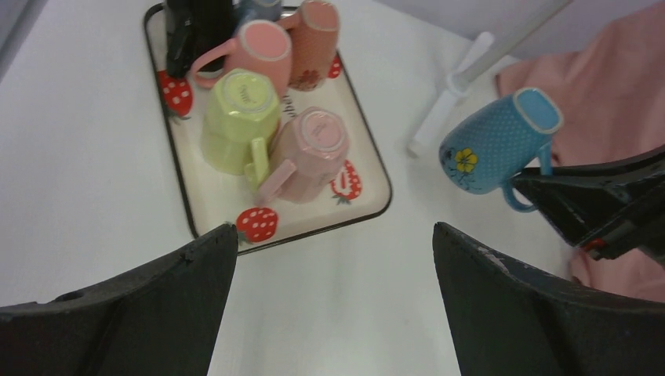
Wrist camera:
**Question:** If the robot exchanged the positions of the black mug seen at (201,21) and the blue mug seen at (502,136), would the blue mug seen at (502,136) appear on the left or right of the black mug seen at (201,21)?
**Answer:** Left

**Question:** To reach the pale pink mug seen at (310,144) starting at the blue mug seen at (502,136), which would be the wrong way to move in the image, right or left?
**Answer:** Right

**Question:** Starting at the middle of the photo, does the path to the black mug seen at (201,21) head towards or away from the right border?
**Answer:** Away from

